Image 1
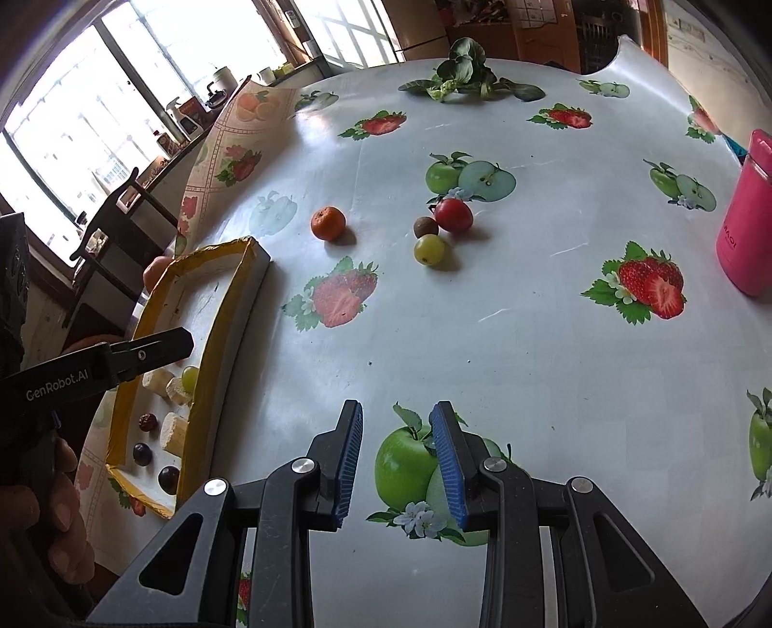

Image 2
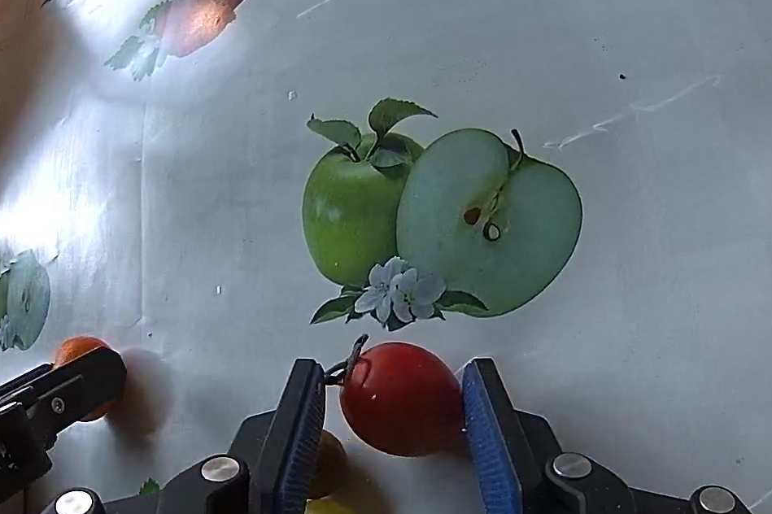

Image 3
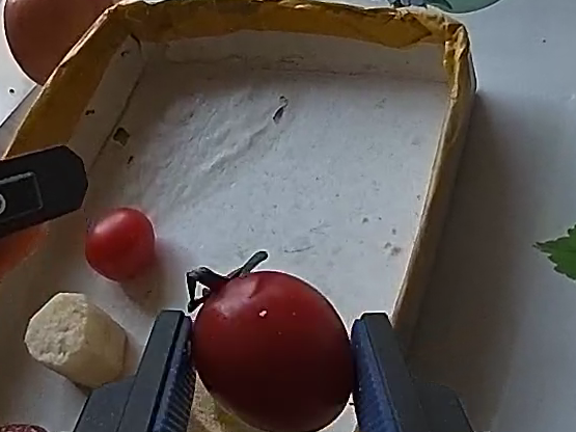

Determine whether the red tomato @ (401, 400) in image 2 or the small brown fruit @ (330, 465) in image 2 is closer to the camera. The red tomato
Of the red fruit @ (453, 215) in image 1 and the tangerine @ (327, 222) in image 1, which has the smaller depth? The red fruit
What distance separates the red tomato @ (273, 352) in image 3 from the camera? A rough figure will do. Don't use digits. Four inches
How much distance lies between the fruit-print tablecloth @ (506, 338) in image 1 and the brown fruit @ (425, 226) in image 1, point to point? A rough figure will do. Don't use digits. Five inches
